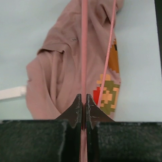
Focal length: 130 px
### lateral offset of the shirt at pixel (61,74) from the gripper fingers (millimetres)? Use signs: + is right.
-50

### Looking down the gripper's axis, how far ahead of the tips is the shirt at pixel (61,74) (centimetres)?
10.9

